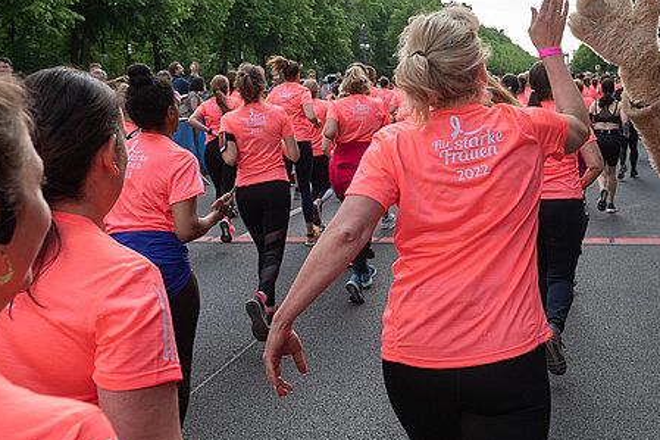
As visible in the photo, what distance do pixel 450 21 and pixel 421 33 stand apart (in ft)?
0.34

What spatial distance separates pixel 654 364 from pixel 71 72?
15.6 ft

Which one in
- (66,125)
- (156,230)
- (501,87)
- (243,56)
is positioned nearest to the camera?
(66,125)

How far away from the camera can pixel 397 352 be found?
2.56 meters

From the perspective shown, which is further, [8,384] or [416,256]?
[416,256]

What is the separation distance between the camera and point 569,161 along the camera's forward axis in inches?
247

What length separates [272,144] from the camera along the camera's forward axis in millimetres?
7918

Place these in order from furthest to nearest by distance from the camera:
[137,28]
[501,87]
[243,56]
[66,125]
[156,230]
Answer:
[243,56]
[137,28]
[156,230]
[501,87]
[66,125]

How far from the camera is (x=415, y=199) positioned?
8.62ft

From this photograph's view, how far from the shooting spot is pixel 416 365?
98.9 inches

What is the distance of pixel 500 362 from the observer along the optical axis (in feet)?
7.94

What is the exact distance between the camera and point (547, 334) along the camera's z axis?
2.58 meters

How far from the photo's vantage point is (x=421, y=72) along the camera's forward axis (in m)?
2.68

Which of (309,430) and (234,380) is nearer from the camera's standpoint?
(309,430)

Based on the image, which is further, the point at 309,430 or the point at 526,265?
the point at 309,430

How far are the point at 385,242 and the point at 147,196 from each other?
7.54 meters

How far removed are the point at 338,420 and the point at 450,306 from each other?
3.01 m

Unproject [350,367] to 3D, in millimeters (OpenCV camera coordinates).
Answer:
(152, 1042, 6365)

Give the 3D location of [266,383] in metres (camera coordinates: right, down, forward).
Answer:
(-0.42, 1.10, 6.12)

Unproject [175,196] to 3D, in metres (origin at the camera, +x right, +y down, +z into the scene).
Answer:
(-0.75, -0.11, 4.56)

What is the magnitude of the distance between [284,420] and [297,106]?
23.0 feet

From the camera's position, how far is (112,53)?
132 feet

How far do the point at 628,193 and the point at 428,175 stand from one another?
13743 mm
